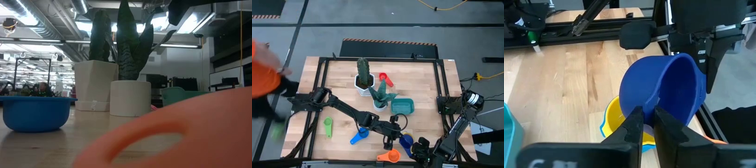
(1) The yellow cup located at (615, 122), left of the hand or right of it?
Solution: Left
(2) After going 2.1 in forward, am I still short of the yellow cup located at (615, 122)? Write 1 for yes and 0 for no.
Solution: 1
(3) In this wrist-cam shot, should you move up or down to point straight at the yellow cup located at (615, 122)?
Solution: Down
